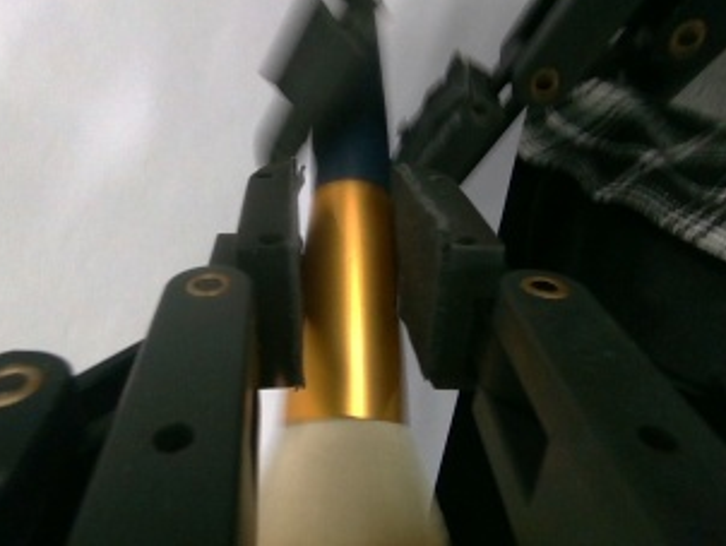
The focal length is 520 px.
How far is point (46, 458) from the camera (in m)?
0.06
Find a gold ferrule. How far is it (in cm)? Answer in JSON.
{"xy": [349, 325], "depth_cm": 9.2}
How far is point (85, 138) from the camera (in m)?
0.18
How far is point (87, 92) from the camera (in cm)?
18.4
